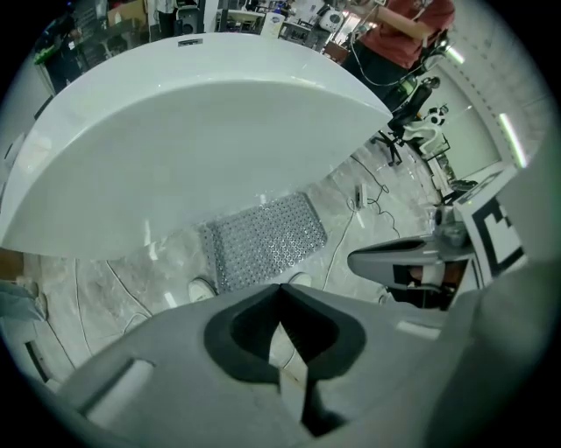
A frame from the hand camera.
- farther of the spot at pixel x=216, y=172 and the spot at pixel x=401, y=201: The spot at pixel x=401, y=201
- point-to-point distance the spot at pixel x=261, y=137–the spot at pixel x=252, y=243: 18.9 inches
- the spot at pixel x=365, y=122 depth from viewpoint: 14.5 inches
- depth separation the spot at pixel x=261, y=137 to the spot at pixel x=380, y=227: 29.2 inches
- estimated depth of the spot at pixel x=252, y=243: 25.1 inches
